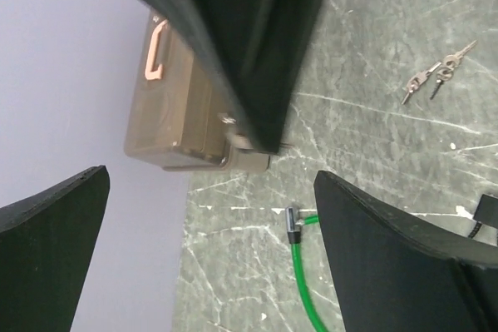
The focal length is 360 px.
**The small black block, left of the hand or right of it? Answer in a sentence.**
The small black block lies to the gripper's right.

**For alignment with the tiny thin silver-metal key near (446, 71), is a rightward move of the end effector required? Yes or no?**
yes

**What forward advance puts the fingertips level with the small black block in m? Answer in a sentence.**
Measured along the approach axis, the fingertips are short of the small black block by 0.097 metres.

